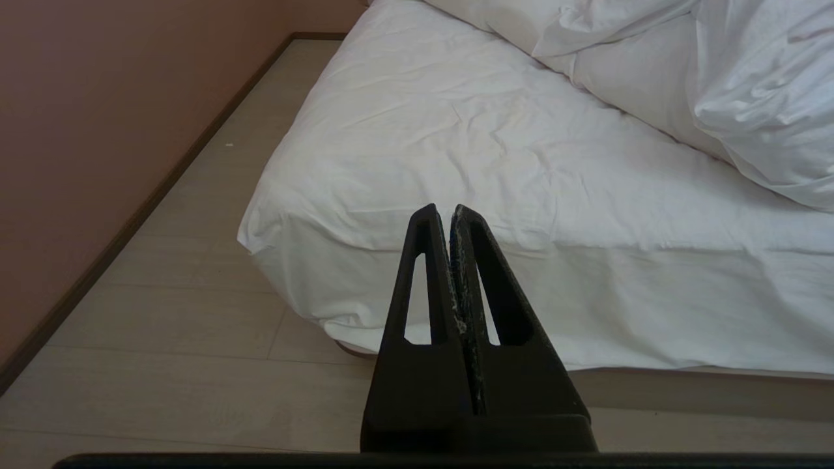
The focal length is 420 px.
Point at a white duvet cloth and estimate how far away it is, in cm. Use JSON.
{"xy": [670, 261], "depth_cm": 52.3}
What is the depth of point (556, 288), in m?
0.568
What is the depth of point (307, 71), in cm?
213.0
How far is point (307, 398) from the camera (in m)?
0.924
